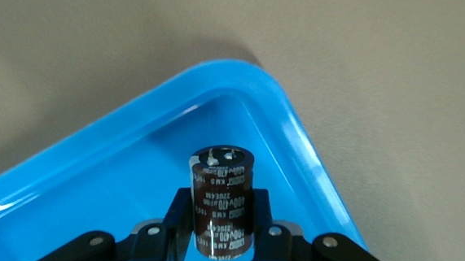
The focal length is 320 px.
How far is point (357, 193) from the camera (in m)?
0.212
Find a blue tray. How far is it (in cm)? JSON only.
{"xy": [247, 83], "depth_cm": 16.1}
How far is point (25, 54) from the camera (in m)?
0.187
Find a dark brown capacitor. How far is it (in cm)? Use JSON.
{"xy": [221, 201], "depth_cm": 13.9}
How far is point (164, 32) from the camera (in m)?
0.186
